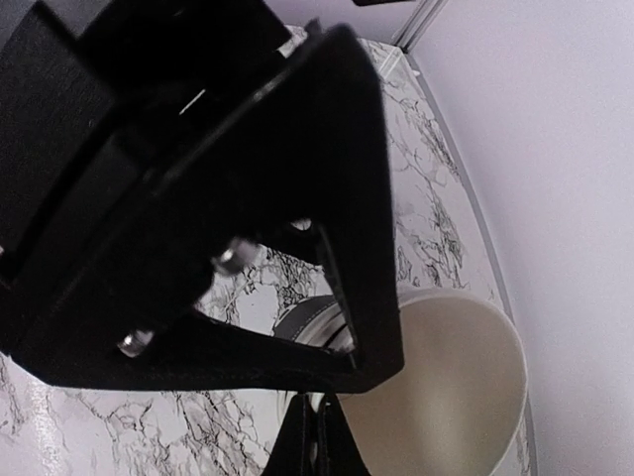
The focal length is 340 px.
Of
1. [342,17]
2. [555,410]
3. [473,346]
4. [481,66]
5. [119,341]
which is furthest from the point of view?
[342,17]

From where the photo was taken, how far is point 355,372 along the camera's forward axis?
0.250 ft

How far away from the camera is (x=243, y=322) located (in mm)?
307

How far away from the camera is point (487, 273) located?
437 millimetres

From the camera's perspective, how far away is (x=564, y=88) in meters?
0.339

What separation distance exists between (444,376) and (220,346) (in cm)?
10.6

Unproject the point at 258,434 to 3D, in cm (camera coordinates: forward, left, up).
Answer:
(27.1, 4.6, -17.9)

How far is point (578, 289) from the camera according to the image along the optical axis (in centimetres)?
34.7

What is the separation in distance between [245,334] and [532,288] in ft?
1.595

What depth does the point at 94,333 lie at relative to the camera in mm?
42

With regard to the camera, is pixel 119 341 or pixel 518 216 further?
pixel 518 216

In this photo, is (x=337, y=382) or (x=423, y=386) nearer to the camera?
(x=337, y=382)

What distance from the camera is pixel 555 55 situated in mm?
339

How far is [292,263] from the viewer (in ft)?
1.134

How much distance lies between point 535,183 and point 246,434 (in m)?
0.472

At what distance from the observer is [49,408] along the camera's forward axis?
0.698 feet

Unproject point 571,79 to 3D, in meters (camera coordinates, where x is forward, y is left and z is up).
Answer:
(0.326, -0.346, 0.206)

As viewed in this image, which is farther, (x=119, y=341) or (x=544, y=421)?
(x=544, y=421)

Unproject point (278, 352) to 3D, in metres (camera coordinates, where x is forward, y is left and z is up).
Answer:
(0.069, 0.006, -0.025)

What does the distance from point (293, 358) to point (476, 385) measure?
9.3cm

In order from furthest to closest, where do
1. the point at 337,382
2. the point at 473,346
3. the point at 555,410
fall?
the point at 555,410, the point at 473,346, the point at 337,382

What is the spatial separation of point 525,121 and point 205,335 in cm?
51.4

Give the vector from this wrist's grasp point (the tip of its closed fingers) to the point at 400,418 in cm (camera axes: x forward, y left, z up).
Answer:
(4.1, -4.0, -3.0)

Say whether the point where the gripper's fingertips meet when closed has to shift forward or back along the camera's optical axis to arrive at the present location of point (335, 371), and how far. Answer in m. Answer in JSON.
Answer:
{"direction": "back", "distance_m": 0.020}

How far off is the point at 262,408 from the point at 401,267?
22.1 centimetres

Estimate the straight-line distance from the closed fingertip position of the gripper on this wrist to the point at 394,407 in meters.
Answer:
0.064

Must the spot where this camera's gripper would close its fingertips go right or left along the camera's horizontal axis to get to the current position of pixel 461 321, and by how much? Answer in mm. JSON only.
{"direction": "right", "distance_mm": 54}
